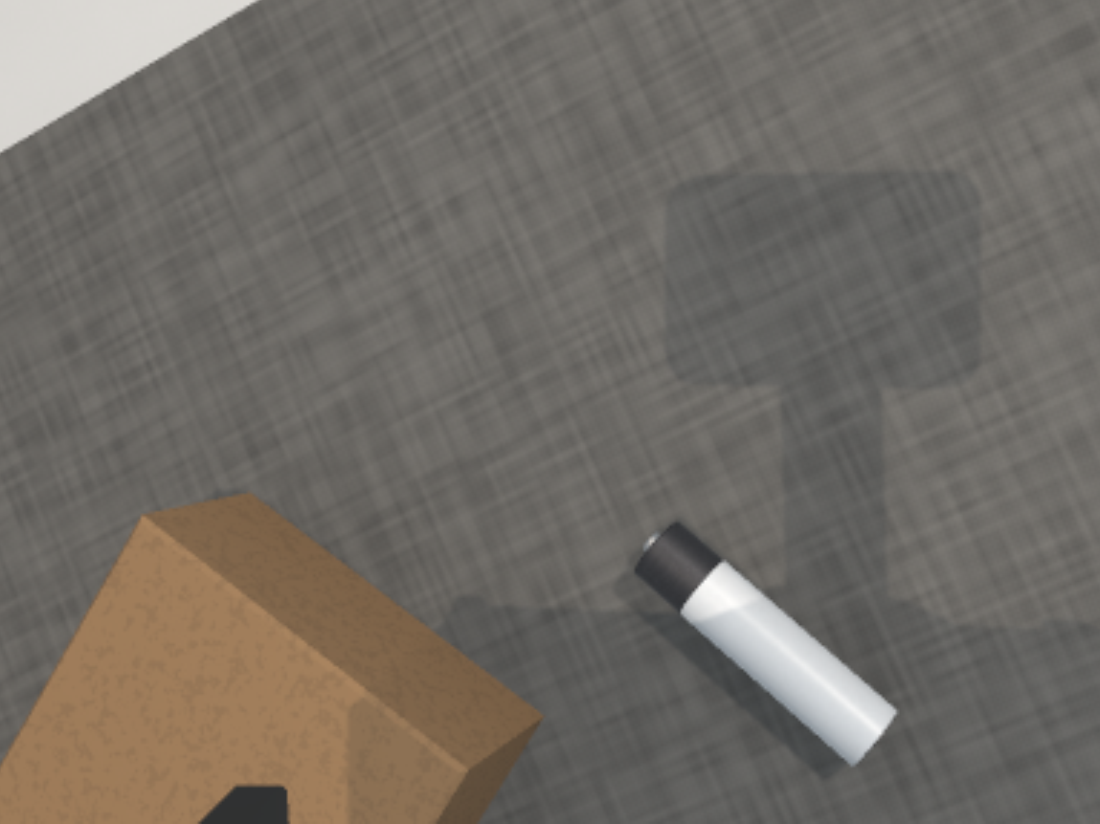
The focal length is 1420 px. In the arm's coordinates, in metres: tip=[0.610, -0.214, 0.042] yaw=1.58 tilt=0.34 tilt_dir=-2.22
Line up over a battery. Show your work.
Battery: pixel (765, 641)
Spot straight below the gripper: (848, 645)
Gap right in the image ≈ -0.011 m
Gap up in the image ≈ 0.002 m
Image right, in the arm's axes = (cos(yaw), sin(yaw)) = (cos(1.58), sin(1.58)) = (-0.009, 1.000)
Image up, in the arm's axes = (-sin(yaw), cos(yaw)) = (-1.000, -0.009)
Move = gap right * image right + gap up * image up = -0.011 * (-0.009, 1.000) + 0.002 * (-1.000, -0.009) = (-0.002, -0.011) m
Target = tip + move = (0.610, -0.214) + (-0.002, -0.011) = (0.608, -0.225) m
Distance to move = sqrt((-0.002)^2 + (-0.011)^2) = 0.011 m
Lined up already (within 0.02 m)? 0.011 < 0.02, so yes
